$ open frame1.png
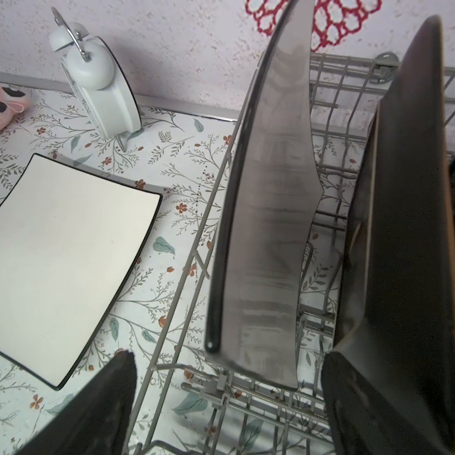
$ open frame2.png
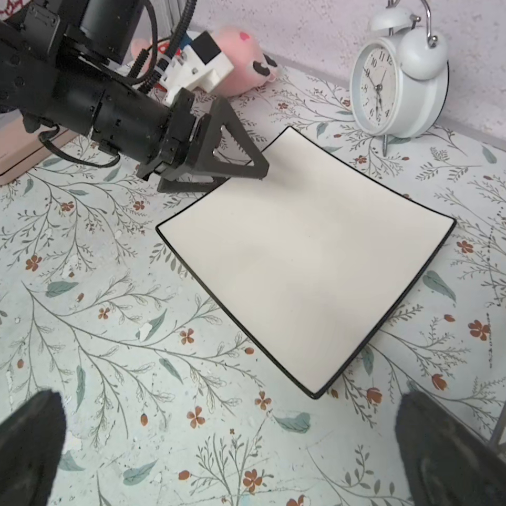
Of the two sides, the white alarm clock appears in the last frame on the right.
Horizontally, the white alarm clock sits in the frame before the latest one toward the left.
